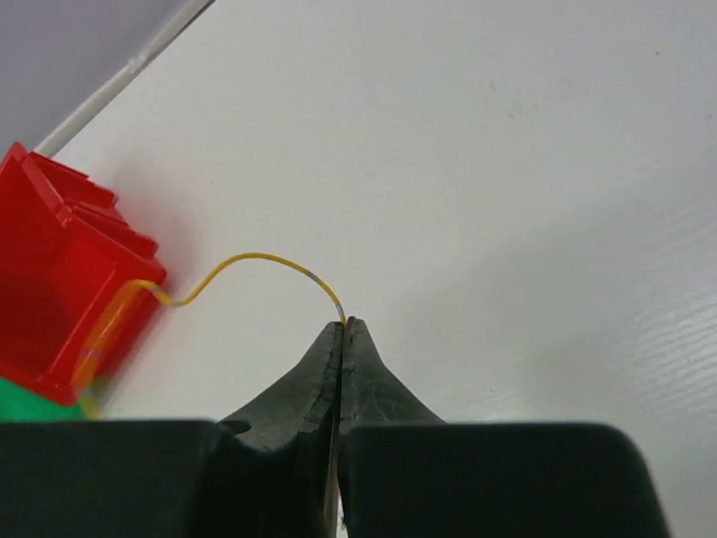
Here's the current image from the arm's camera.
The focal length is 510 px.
depth reading for the surface at (283, 114) (cm) ... 36
depth reading for the surface at (657, 440) (cm) ... 19
depth reading for the surface at (507, 1) (cm) ... 29
depth reading for the surface at (10, 129) (cm) ... 55
depth reading for the surface at (226, 21) (cm) ... 44
depth reading for the surface at (680, 490) (cm) ... 18
the surface at (122, 374) z-depth (cm) ... 38
